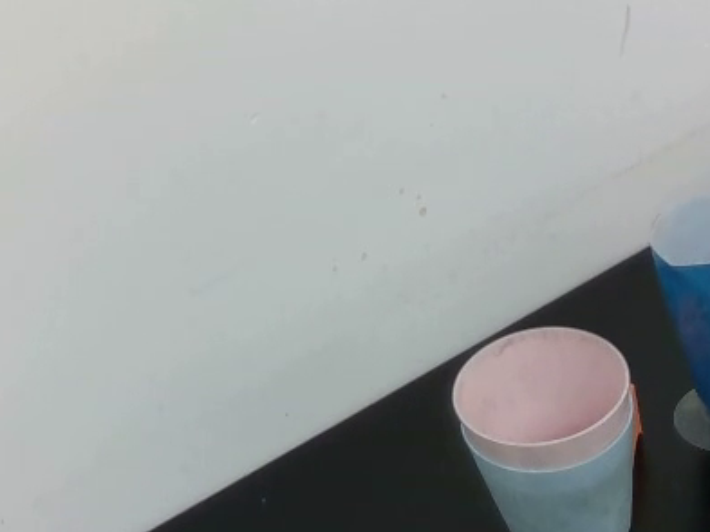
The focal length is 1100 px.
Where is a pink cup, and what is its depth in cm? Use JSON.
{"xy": [542, 402], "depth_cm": 55.6}
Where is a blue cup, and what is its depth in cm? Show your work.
Pixel: (568, 516)
Edges: (497, 505), (631, 485)
Apparent span = √((631 - 497)² + (505 - 485)²) = 135 px
Real span ≈ 6.4 cm
Depth = focal length · real span / apparent span = 1100 · 6.4 / 135 = 52.1 cm
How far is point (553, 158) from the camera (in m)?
0.682
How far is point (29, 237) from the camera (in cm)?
56.9
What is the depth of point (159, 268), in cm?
60.9
